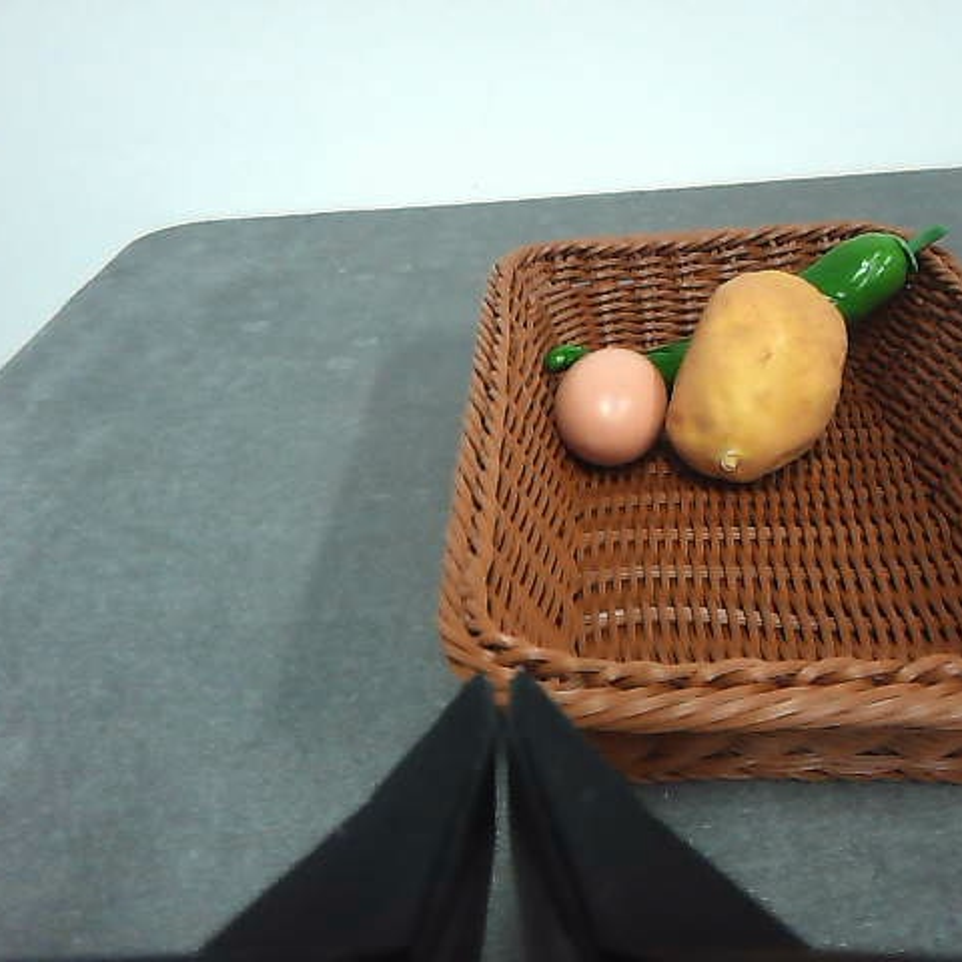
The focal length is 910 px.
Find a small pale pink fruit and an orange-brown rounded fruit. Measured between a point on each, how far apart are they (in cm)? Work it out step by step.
Small pale pink fruit: at (612, 407), depth ≈ 33.5 cm
Orange-brown rounded fruit: at (758, 373), depth ≈ 30.8 cm
Offset in the image plane ≈ 4.7 cm
Depth offset = 33.5 − 30.8 = 2.7 cm
Total distance = √(offset in the image plane² + depth offset²) = √(4.7² + 2.7²) = 5.4 cm
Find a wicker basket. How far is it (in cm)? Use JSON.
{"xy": [528, 602], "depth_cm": 26.2}
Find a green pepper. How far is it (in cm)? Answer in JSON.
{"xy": [860, 267], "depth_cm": 37.9}
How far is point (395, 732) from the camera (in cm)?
27.0
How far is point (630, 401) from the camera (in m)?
0.337
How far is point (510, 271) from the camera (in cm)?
40.6
